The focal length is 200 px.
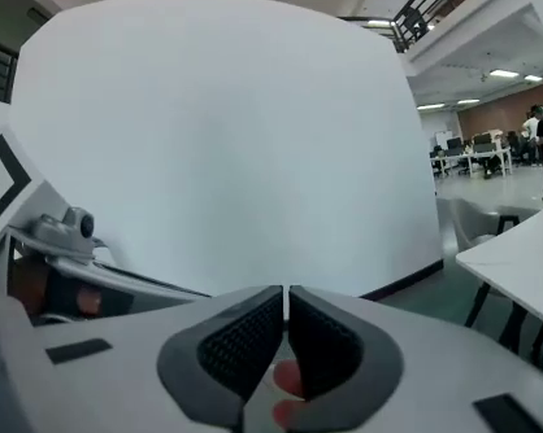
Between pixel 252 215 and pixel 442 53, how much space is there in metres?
3.692

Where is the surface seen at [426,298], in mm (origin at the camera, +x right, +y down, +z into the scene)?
(1130, 652, 1172)

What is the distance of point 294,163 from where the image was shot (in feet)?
3.825

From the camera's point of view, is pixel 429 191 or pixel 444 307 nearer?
pixel 444 307

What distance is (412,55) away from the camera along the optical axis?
86.68 inches

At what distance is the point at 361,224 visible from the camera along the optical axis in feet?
4.169

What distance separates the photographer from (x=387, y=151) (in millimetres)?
1204

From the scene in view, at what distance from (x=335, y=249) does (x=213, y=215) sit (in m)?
0.814

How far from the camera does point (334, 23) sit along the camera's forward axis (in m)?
1.003

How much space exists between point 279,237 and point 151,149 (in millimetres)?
907

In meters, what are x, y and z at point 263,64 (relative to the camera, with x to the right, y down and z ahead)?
(-0.070, -0.938, 1.000)

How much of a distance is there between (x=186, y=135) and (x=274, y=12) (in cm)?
106.7

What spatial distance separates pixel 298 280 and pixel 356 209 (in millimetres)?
619

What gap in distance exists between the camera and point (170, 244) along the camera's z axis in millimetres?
1099

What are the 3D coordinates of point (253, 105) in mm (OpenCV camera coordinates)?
(-114, -655, 1050)

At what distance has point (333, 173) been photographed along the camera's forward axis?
119.7 cm

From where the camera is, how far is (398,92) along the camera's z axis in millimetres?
1142

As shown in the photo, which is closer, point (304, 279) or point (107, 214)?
point (107, 214)

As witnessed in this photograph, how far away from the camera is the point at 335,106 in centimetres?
112.7

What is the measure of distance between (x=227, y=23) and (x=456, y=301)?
2.434 m
